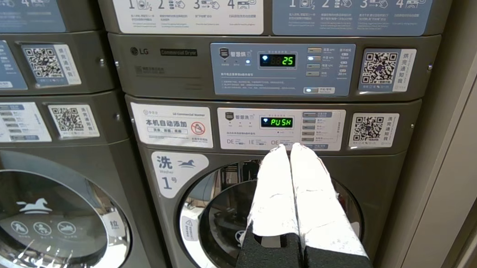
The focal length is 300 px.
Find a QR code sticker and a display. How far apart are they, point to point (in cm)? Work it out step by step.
QR code sticker: at (380, 62), depth ≈ 59.9 cm
Display: at (270, 60), depth ≈ 59.7 cm
Gap in the image plane ≈ 21.9 cm
Depth gap = 59.9 − 59.7 = 0.2 cm
Distance = √(gap in the image plane² + depth gap²) = √(21.9² + 0.2²) = 21.9 cm
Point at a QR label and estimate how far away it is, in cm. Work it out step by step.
Location: (372, 134)
Opposite edges: (351, 130), (395, 131)
Size in the image = √((395 − 351)² + (131 − 130)²) = 44 px
Actual size ≈ 10.3 cm
Distance = focal length × actual size ÷ size in the image = 300 × 10.3 ÷ 44 = 70.2 cm
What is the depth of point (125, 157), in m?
0.811
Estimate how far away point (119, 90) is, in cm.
72.5
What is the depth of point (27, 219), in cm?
91.8
